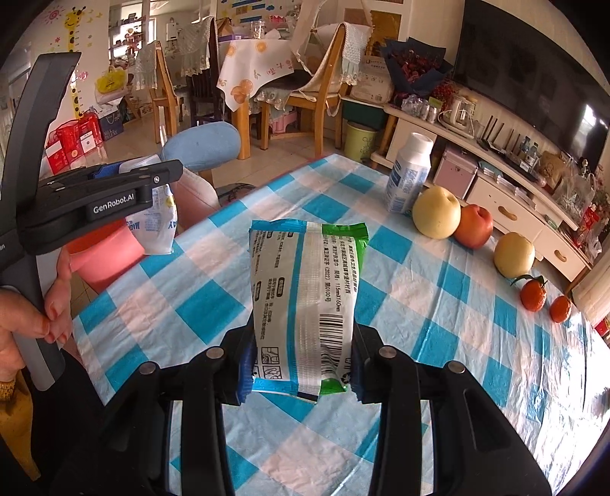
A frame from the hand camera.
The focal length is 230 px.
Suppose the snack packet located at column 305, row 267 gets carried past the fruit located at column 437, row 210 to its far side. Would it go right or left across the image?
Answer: Right.
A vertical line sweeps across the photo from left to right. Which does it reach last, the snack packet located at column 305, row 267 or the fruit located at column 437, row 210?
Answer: The fruit.
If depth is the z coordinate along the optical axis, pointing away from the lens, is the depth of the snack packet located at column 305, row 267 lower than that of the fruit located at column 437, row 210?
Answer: Yes.
